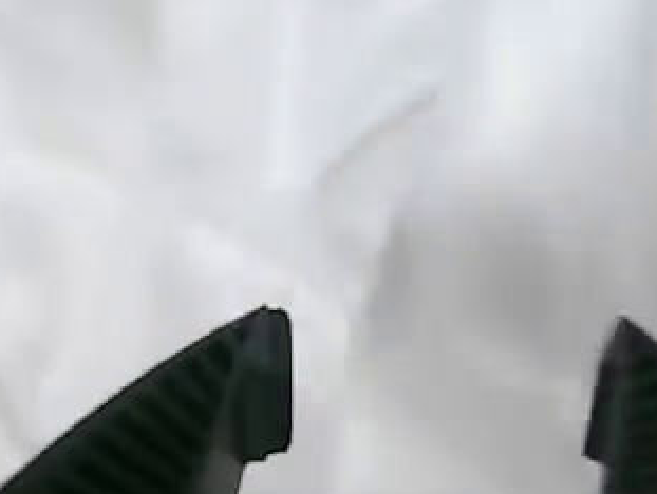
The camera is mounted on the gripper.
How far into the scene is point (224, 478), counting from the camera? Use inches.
Roughly 4.4 inches.

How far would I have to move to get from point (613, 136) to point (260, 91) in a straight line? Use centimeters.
Roughly 7.4 centimeters in a straight line.

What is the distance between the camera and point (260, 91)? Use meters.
It's roughly 0.187 meters from the lens.

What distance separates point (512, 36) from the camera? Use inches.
Roughly 7.4 inches from the viewpoint.

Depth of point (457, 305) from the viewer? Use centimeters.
Maybe 20.6 centimeters.

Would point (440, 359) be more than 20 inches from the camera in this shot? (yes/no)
no

